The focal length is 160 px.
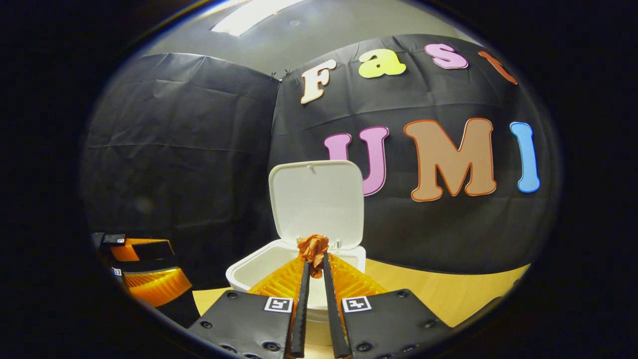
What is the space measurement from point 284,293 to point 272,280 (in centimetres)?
1.7

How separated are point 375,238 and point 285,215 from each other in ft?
1.491

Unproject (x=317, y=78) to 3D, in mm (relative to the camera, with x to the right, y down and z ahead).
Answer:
(26, -804, 758)

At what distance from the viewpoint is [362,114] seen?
60.4cm

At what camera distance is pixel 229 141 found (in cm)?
85.4

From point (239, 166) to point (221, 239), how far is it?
54.2cm

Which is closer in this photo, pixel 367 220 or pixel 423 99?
pixel 423 99

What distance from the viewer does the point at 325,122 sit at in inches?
29.73

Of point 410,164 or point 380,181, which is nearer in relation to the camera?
point 410,164

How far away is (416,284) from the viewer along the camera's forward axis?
38.3 centimetres

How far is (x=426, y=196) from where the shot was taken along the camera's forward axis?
471 mm

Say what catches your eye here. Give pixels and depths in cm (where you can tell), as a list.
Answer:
- crumpled paper [313,249]: 13.9 cm
- bin [254,271]

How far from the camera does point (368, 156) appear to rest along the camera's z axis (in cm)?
62.0

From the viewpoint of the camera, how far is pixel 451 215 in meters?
0.403

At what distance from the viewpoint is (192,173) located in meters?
0.761

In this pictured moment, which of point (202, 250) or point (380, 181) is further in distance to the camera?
point (202, 250)

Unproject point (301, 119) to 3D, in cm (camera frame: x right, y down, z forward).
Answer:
(-6.6, -50.8, 87.9)

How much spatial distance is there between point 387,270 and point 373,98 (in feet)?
2.590
